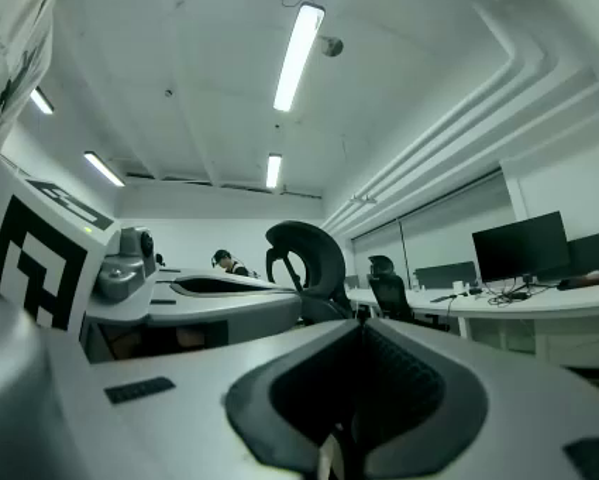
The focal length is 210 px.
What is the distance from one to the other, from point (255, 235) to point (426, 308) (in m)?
3.841

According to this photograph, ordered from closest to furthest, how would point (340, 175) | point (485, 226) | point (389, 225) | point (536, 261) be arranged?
point (536, 261) → point (485, 226) → point (389, 225) → point (340, 175)

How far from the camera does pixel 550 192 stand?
74.1 cm

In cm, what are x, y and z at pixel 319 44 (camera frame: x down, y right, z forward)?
(-160.3, 5.8, 137.3)

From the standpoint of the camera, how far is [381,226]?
10.660ft

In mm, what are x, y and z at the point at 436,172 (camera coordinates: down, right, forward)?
(-663, 1327, 1744)

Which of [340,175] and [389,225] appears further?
[340,175]

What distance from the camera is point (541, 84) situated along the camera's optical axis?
551mm

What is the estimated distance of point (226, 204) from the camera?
4601mm

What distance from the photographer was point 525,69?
52.6 cm

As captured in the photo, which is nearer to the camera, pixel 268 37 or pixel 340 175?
pixel 268 37

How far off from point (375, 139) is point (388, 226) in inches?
53.67

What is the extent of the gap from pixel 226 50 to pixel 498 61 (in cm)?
263.4

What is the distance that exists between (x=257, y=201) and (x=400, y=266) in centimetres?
334.1

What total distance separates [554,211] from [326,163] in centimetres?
353.8

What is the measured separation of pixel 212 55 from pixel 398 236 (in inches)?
127.72

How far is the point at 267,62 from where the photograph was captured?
6.423ft

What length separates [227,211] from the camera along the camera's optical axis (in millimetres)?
4585

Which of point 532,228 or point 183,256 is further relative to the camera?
point 183,256

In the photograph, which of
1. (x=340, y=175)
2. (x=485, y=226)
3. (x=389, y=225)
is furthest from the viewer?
(x=340, y=175)

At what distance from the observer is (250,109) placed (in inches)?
105.40

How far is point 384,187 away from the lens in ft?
7.398

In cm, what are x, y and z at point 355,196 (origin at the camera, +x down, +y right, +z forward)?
(-53.5, 68.6, 254.6)
